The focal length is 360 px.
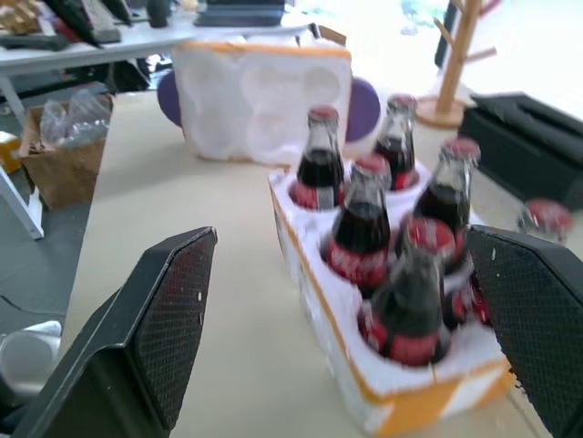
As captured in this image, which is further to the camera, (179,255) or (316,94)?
(316,94)

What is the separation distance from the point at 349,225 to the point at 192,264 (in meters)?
0.20

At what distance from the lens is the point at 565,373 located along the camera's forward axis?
0.212 feet

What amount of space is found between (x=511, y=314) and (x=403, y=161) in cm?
30.0

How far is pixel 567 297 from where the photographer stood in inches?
2.56

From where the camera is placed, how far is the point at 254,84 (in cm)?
48.8

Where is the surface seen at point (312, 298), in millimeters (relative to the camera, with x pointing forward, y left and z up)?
(296, -20, -66)

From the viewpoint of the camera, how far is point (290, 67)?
470 millimetres

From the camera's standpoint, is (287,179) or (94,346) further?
(287,179)

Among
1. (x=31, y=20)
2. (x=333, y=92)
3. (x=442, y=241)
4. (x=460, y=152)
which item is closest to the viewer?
(x=442, y=241)

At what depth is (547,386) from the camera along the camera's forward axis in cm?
6.8

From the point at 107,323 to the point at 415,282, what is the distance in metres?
0.18

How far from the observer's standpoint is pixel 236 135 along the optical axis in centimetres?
53.4

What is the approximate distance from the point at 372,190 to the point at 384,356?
4.49 inches

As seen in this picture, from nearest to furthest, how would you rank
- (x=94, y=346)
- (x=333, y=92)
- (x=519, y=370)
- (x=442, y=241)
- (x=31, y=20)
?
(x=94, y=346), (x=519, y=370), (x=442, y=241), (x=333, y=92), (x=31, y=20)

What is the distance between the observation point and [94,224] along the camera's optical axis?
480mm

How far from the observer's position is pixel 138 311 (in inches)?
2.41

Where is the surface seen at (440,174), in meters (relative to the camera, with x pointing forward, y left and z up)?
(0.281, -0.120, 0.034)

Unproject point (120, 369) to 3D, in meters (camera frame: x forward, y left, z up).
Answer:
(0.058, 0.028, -0.025)

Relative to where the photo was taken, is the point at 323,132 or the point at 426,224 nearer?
the point at 426,224

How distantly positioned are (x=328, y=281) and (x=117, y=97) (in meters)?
0.73

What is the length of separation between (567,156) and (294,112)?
36.3 cm

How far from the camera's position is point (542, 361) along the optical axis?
70mm
